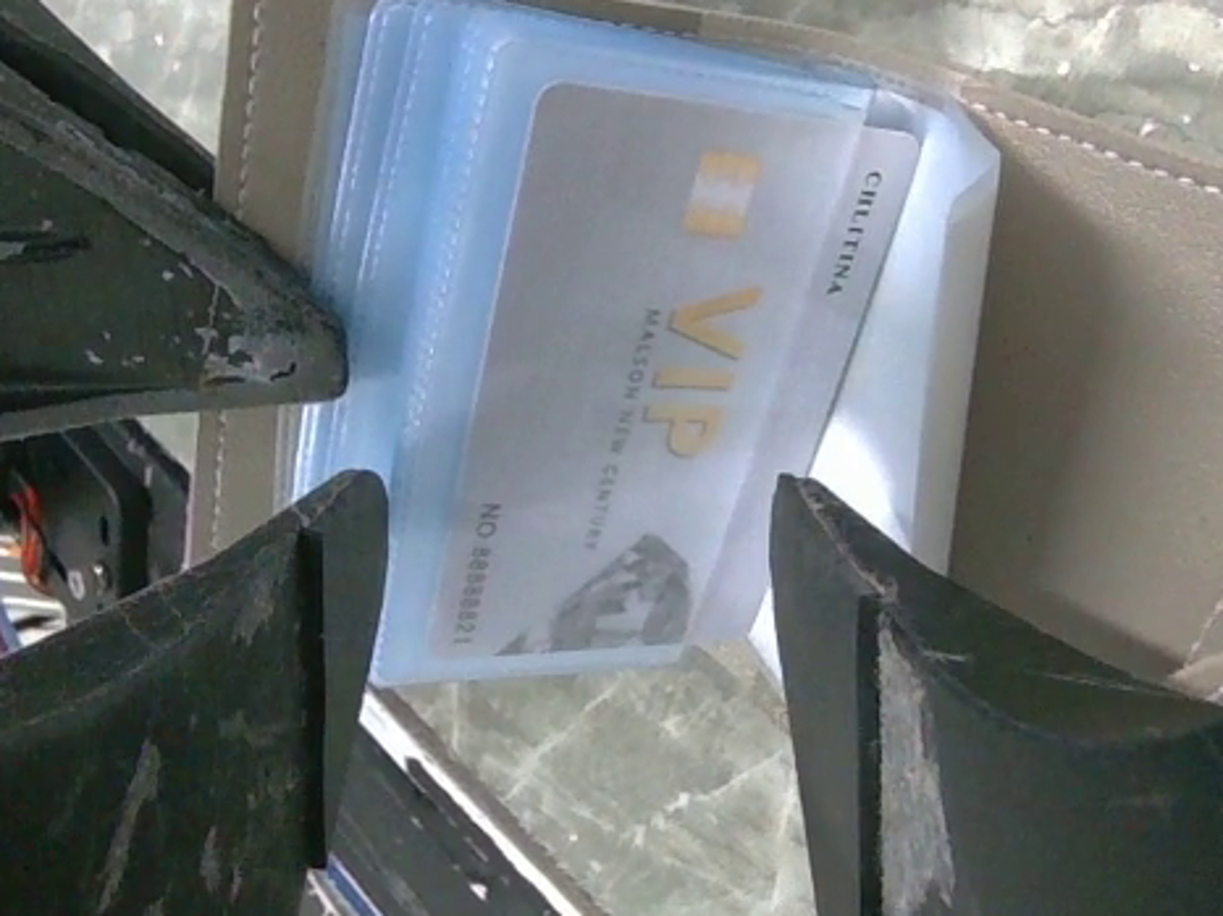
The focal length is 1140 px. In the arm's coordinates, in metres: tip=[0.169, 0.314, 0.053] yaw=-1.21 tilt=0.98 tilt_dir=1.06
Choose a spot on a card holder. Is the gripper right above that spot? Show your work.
Card holder: pixel (1208, 308)
Spot straight below the gripper: (662, 478)
Offset right in the picture: about 0.062 m
Offset up in the picture: about 0.027 m
Picture right, in the arm's axes = (cos(yaw), sin(yaw)) = (cos(-1.21), sin(-1.21)) = (0.353, -0.936)
Picture up, in the arm's axes = (-sin(yaw), cos(yaw)) = (0.936, 0.353)
Move = offset right * picture right + offset up * picture up = 0.062 * (0.353, -0.936) + 0.027 * (0.936, 0.353) = (0.047, -0.049) m
Target = tip + move = (0.169, 0.314) + (0.047, -0.049) = (0.216, 0.265) m
Distance to move = sqrt(0.047^2 + (-0.049)^2) = 0.068 m
Lined up (within 0.02 m)? 0.068 >= 0.02, so no
